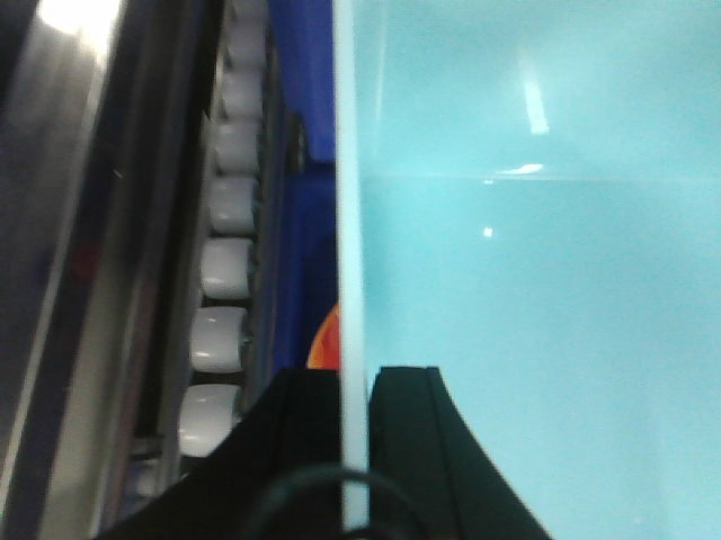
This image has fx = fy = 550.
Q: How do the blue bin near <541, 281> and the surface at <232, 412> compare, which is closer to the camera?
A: blue bin near <541, 281>
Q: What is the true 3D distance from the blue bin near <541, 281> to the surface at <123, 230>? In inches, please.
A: 8.0
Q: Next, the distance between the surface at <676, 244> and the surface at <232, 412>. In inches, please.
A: 7.7
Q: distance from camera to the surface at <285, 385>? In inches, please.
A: 4.2
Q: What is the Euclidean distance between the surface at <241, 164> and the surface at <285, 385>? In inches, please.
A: 8.7
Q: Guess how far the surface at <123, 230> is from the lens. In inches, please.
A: 11.2
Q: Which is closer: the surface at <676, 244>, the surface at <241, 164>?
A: surface at <676, 244>
